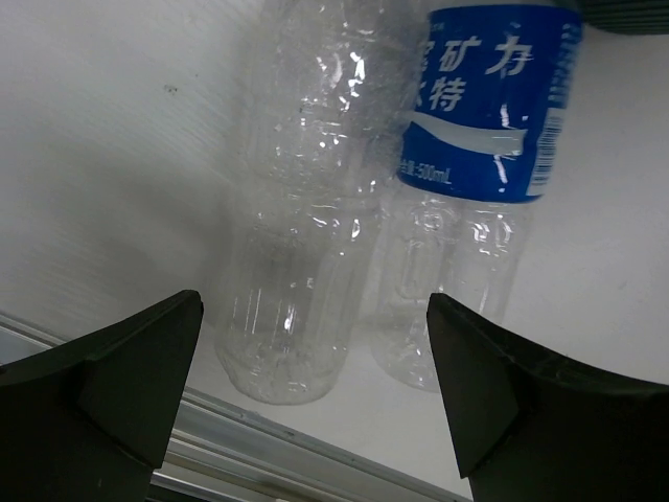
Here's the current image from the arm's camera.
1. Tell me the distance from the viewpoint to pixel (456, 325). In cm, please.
11.5 centimetres.
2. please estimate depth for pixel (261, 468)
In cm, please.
27.1 centimetres.
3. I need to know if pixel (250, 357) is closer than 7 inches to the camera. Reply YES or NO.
NO.
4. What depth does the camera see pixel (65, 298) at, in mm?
198 millimetres.
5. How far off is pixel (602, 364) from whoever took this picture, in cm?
30.3 centimetres.
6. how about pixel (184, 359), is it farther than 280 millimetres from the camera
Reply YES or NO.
NO.
